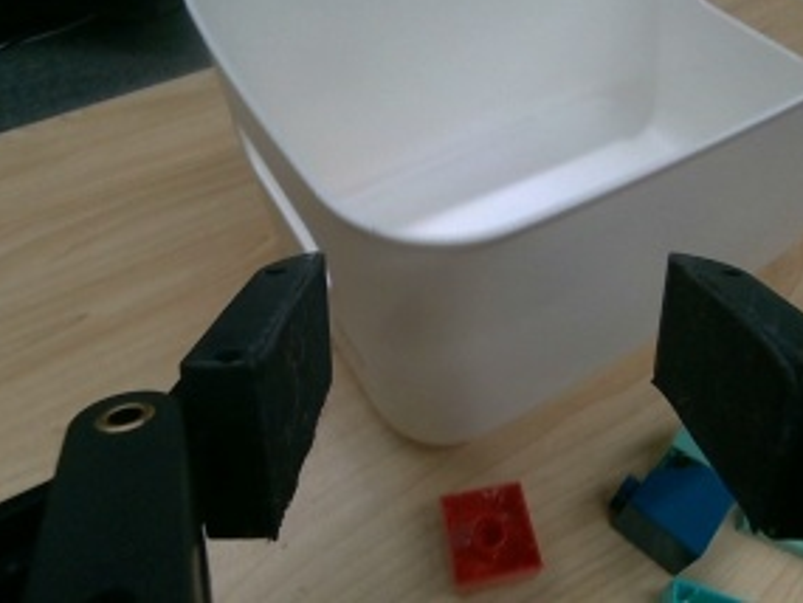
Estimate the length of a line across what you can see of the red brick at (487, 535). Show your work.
Actual size: about 3.1 cm
Edges: (448, 544), (531, 527)
Apparent size = sqrt((531 - 448)^2 + (544 - 527)^2) = 85 px
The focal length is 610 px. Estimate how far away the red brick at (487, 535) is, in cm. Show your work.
Distance = focal length * actual size / apparent size = 610 * 3.1 / 85 = 22.2 cm
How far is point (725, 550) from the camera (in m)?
0.238
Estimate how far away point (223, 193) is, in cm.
36.2
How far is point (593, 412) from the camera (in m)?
0.274
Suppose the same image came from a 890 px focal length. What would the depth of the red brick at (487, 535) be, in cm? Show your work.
Distance = focal length * actual size / apparent size = 890 * 3.1 / 85 = 32.5 cm
